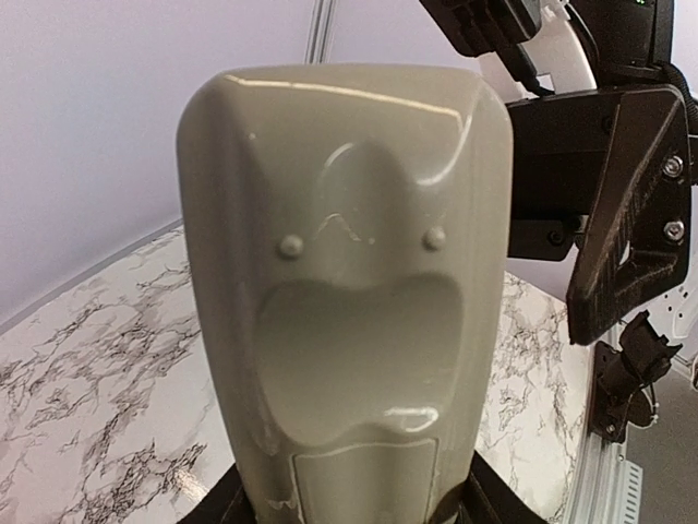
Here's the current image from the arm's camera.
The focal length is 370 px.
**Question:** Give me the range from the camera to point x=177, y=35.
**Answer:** Approximately 0.428 m

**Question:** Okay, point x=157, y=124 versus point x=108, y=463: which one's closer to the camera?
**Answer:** Point x=108, y=463

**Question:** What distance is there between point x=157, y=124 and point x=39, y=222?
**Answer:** Approximately 0.233 m

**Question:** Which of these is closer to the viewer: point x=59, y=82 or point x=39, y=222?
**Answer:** Point x=59, y=82

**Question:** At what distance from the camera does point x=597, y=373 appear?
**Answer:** Approximately 0.486 m

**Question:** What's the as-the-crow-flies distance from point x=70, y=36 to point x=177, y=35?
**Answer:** Approximately 0.170 m

